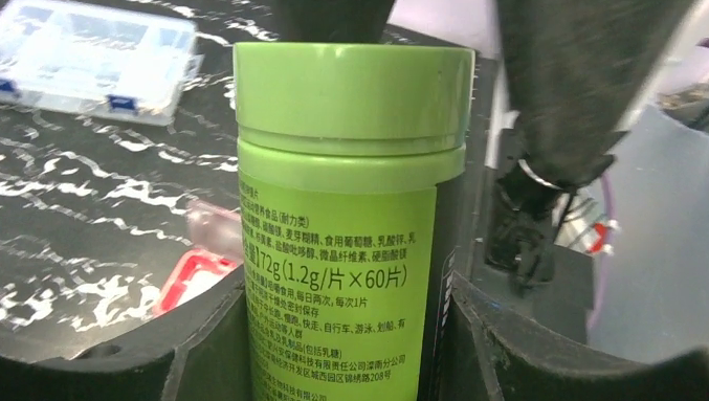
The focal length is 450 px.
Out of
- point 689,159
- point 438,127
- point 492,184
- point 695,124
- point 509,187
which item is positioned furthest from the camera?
point 695,124

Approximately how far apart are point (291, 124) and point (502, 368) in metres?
0.053

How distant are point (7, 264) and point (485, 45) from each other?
0.642 meters

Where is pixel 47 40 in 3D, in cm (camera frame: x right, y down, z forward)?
(-32.6, -17.0, 48.0)

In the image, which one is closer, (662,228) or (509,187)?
(509,187)

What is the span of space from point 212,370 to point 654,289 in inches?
20.48

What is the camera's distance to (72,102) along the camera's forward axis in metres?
0.470

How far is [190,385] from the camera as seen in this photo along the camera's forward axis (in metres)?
0.074

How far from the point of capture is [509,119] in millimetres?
594

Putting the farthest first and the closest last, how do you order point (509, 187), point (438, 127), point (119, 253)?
point (509, 187), point (119, 253), point (438, 127)

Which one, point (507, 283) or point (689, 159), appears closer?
point (507, 283)

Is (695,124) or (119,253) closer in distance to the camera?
(119,253)

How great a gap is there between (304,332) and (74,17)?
1.868ft

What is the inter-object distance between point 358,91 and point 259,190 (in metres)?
0.027

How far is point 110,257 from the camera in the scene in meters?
0.397

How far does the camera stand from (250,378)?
0.113 m

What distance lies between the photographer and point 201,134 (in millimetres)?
494

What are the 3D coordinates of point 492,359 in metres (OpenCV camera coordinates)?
(0.023, 0.027, 0.076)

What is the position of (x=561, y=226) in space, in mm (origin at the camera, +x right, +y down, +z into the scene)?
(227, 29, 492)

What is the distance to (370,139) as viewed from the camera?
0.251 feet

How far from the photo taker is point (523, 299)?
43.9 cm

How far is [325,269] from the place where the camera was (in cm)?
8.4

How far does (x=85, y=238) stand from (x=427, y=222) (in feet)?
1.345
